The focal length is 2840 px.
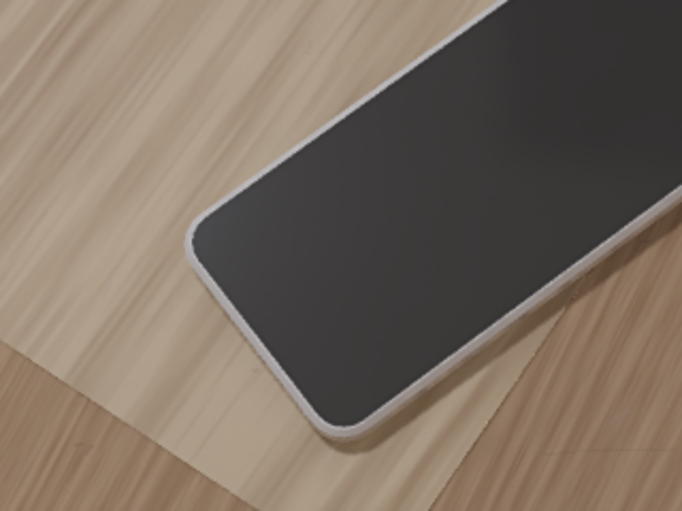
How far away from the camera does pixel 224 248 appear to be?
2.335 ft

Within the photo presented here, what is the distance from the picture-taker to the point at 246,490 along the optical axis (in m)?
0.701

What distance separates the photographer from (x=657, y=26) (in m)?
0.722

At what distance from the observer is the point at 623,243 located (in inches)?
28.01

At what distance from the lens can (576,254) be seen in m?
0.706

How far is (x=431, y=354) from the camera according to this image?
2.297 ft
